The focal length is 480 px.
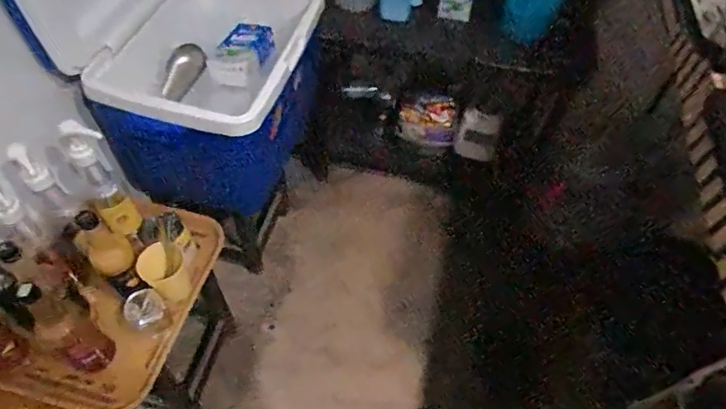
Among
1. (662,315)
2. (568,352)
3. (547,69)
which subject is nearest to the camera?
(662,315)

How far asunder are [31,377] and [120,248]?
0.263 meters

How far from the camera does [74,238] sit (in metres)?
0.879

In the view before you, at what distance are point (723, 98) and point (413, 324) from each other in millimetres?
967

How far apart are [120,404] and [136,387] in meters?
0.037

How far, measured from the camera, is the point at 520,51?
4.648 feet

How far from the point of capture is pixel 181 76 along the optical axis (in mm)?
1131

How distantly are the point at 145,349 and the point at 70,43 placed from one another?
0.813 meters

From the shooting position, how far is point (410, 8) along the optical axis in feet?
4.417

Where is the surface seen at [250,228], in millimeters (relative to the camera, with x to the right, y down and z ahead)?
(-344, 74, 1458)

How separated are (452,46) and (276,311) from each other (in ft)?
3.225

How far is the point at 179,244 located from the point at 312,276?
2.005ft

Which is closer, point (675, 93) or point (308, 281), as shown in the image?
point (675, 93)

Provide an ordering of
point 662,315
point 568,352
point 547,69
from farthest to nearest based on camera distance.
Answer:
1. point 547,69
2. point 568,352
3. point 662,315

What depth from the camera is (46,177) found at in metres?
0.815

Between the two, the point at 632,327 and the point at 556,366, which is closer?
the point at 632,327

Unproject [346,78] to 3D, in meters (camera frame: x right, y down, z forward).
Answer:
(-0.049, -0.381, 1.446)

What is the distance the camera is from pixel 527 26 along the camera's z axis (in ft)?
4.388

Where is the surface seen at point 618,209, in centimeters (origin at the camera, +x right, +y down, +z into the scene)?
(46.2, 1.0, 86.6)

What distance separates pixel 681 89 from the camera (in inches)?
32.45

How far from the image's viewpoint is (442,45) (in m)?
1.446

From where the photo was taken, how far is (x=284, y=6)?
1.284m

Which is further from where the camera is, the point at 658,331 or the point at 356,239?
the point at 356,239
